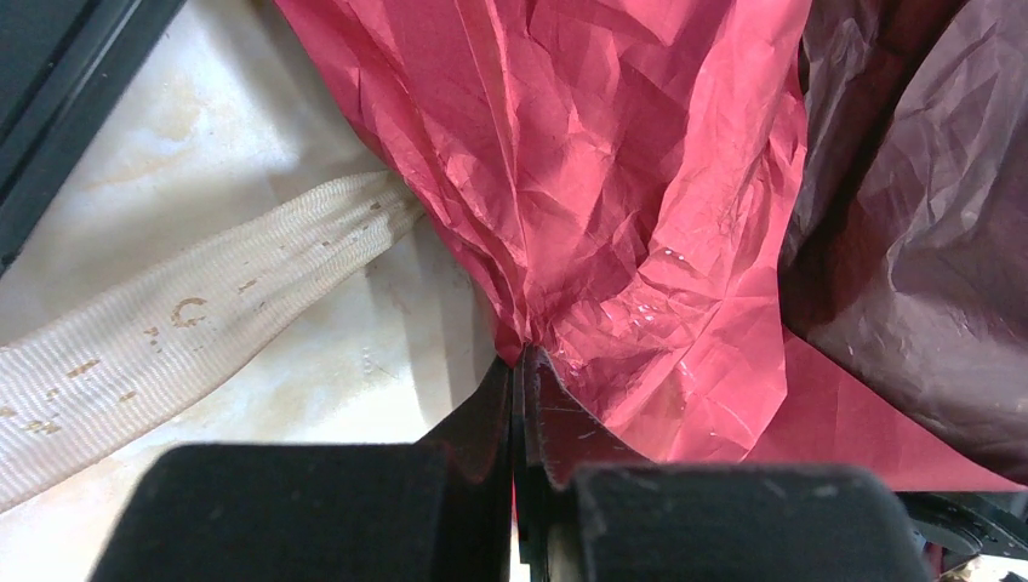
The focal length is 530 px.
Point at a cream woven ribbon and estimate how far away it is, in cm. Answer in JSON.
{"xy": [137, 354], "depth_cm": 9.5}
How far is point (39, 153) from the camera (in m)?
0.072
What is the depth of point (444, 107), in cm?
11.5
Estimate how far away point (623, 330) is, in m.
0.155
